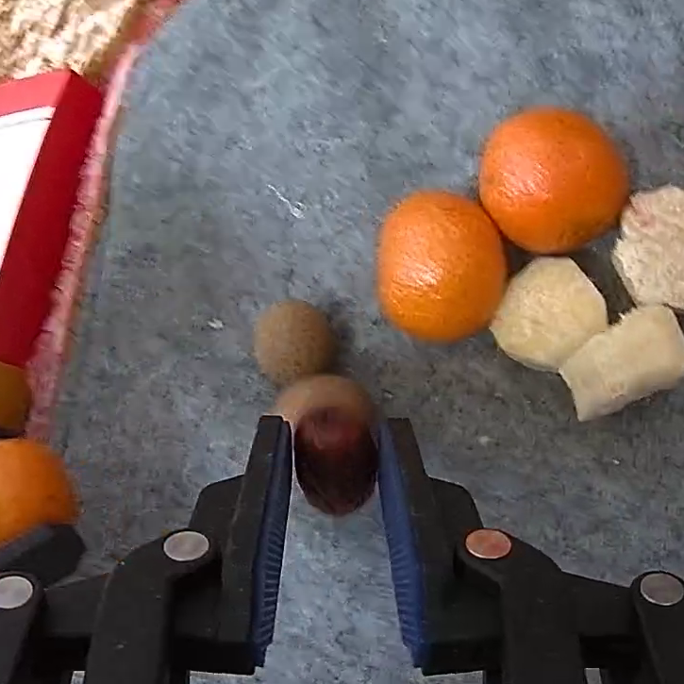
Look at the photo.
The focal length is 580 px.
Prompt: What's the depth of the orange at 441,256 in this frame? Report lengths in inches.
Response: Roughly 4.9 in

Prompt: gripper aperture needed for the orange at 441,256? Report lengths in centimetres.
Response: Roughly 3.0 cm

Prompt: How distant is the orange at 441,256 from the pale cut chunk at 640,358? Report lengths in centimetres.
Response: Roughly 4.9 cm

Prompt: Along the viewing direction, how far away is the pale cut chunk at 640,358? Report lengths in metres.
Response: Roughly 0.105 m

